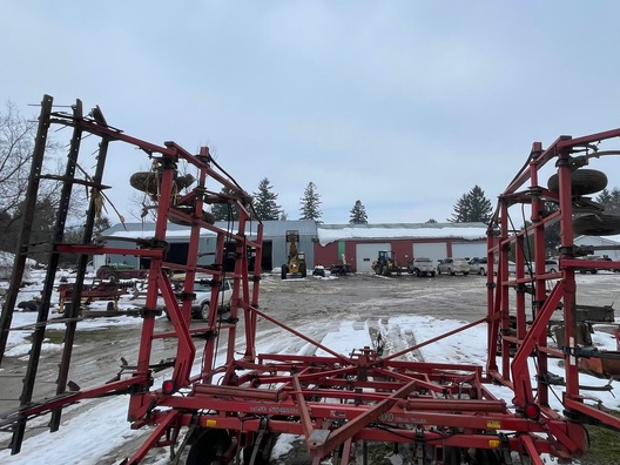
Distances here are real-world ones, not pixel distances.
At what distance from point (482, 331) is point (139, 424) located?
32.8ft

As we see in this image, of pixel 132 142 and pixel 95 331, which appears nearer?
pixel 132 142

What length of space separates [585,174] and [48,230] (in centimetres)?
2033

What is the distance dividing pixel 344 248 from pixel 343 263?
3.00 metres

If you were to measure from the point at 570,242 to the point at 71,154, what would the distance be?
3801 mm

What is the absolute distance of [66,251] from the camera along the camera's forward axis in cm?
319

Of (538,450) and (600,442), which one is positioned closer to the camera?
(538,450)

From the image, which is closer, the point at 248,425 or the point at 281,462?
the point at 248,425

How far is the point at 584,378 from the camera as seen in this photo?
6791mm

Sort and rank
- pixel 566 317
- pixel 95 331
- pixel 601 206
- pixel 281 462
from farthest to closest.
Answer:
pixel 95 331 → pixel 281 462 → pixel 601 206 → pixel 566 317

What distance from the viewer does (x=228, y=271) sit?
5556 millimetres

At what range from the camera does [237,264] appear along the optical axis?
5.22 m

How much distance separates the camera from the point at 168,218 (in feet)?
13.1

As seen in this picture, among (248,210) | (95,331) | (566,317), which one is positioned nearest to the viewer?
(566,317)

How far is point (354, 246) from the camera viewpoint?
42.8m

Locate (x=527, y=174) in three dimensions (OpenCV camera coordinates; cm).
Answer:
(213, -56, 380)

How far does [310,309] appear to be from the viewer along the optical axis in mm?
16919

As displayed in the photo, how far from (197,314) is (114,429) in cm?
1001

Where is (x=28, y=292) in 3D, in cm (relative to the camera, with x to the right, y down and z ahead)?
(-1273, 276, 2014)

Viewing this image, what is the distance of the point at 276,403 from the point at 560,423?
7.05 ft

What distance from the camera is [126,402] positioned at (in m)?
6.17

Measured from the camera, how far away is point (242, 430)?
3226 mm

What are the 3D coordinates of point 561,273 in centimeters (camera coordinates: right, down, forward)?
(188, 30, 290)
